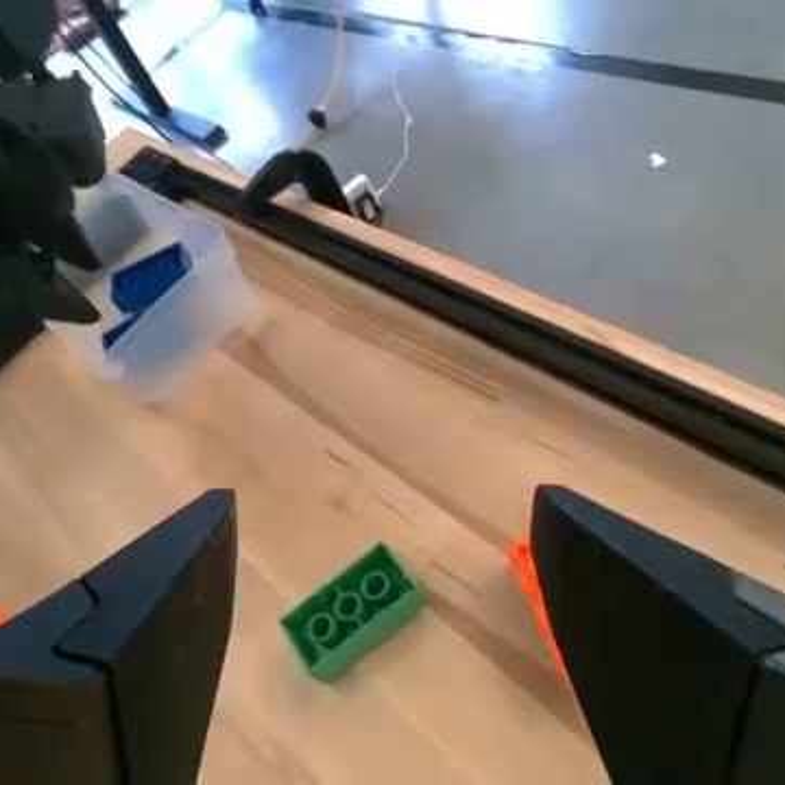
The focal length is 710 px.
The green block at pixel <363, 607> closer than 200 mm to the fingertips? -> No.
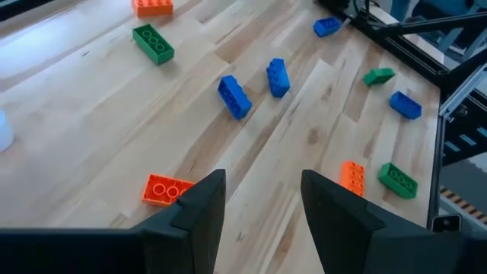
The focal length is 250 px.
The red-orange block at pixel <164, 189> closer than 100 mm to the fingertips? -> No.
